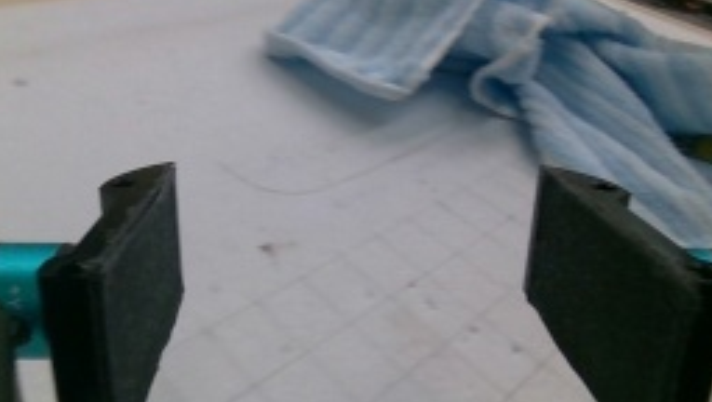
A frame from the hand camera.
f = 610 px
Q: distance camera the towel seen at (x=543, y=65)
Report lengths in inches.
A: 13.9 in.
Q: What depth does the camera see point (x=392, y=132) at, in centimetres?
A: 30.0 cm.
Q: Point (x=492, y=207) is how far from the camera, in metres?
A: 0.266 m.
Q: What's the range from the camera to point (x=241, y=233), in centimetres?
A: 21.9 cm.
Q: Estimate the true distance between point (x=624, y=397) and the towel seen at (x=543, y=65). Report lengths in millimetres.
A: 297 mm.
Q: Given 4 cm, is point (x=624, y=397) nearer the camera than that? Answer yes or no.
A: No.
